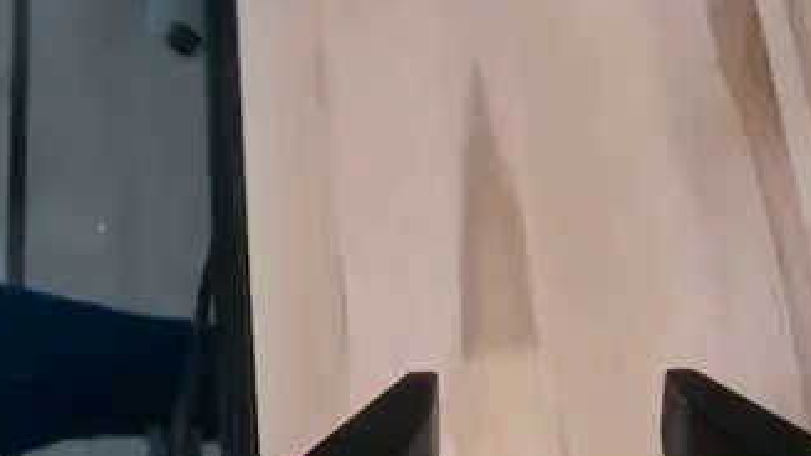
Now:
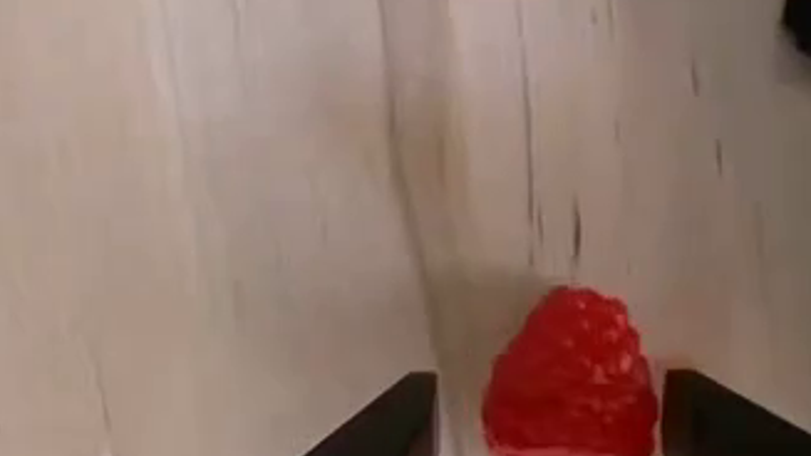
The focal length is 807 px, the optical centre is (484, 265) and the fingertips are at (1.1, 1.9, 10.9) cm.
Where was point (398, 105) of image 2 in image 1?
[809, 401]
